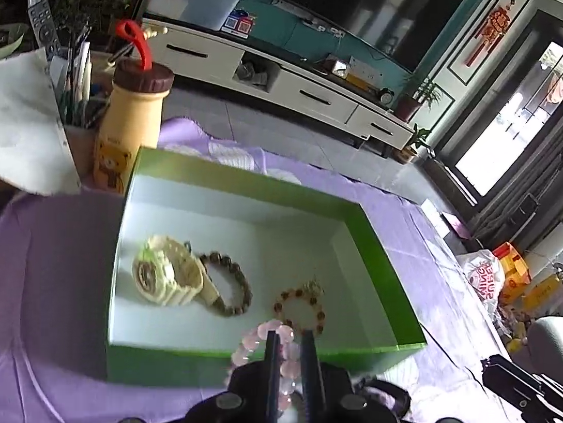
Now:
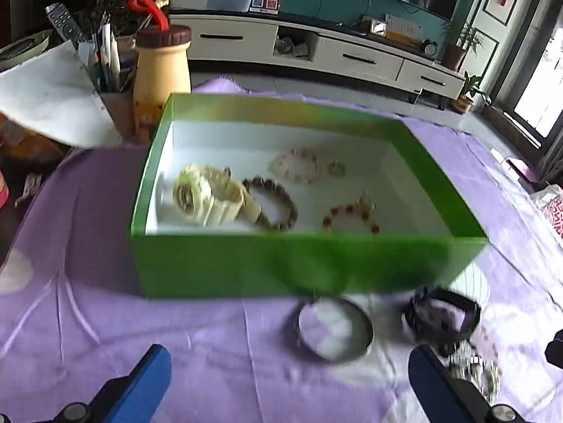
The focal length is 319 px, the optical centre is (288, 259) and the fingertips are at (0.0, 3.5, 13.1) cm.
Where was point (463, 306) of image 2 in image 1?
[395, 394]
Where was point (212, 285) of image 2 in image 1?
[172, 377]
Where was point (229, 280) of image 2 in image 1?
[187, 374]
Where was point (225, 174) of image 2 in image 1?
[185, 248]
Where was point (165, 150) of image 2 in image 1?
[127, 208]
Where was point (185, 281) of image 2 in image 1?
[151, 377]
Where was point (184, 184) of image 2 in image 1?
[147, 262]
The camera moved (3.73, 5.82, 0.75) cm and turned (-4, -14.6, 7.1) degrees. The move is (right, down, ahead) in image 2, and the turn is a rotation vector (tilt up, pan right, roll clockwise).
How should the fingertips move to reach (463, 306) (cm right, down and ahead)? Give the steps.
Match in image 1: (395, 394)
Lens distortion: too large to triangulate
Depth by eye ≈ 25.8 cm
Right of the camera ≈ 16.0 cm
Down from the camera ≈ 4.3 cm
Offset = (right, down, depth) - fingertips = (16.0, 4.3, 25.8) - (0.0, 3.5, 13.1) = (16.0, 0.8, 12.7) cm
If I closed now, would that point be between the fingertips? no
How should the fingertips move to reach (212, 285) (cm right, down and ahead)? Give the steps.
Match in image 1: (172, 377)
Lens distortion: too large to triangulate
Depth by eye ≈ 21.3 cm
Right of the camera = (x - centre x) * depth / focal length = (212 - 288) * 21.3 / 319 = -5.1 cm
Down from the camera = (y - centre y) * depth / focal length = (285 - 259) * 21.3 / 319 = 1.7 cm
Offset = (right, down, depth) - fingertips = (-5.1, 1.7, 21.3) - (0.0, 3.5, 13.1) = (-5.1, -1.8, 8.2) cm
If I closed now, would that point be between the fingertips? no
